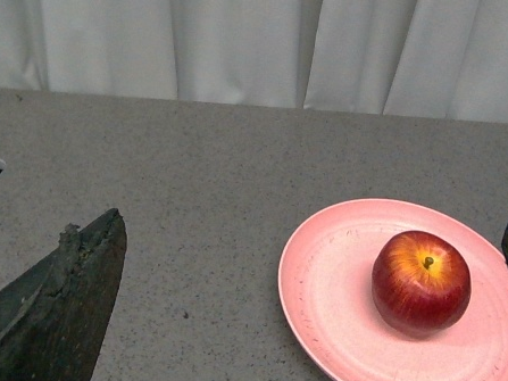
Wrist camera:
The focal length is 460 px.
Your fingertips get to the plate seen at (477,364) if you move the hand 16 cm right, 27 cm down and 15 cm forward.
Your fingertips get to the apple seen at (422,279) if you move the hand 11 cm right, 21 cm down and 18 cm forward.
